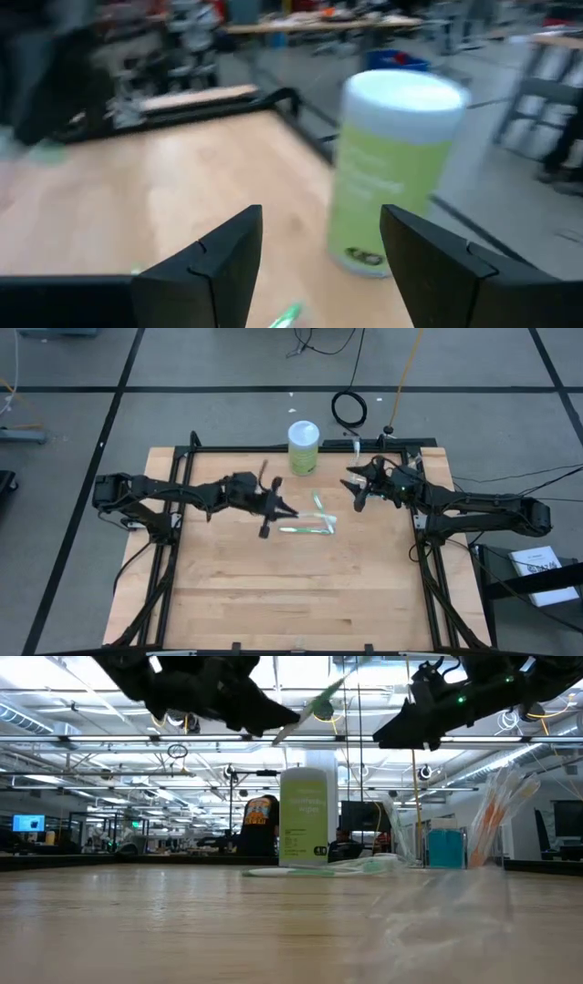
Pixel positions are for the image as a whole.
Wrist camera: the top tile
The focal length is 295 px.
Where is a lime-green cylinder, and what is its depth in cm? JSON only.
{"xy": [392, 173], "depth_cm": 25.7}
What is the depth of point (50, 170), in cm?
49.0
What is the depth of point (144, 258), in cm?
35.2
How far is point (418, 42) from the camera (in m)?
3.659
